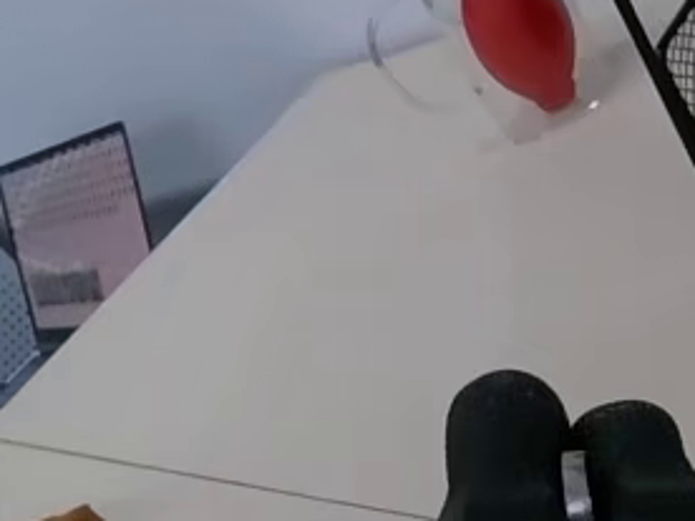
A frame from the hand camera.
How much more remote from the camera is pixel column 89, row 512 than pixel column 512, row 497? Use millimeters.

327

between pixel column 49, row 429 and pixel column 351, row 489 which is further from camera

pixel column 49, row 429

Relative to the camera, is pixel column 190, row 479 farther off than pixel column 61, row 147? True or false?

False.

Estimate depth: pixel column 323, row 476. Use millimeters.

368

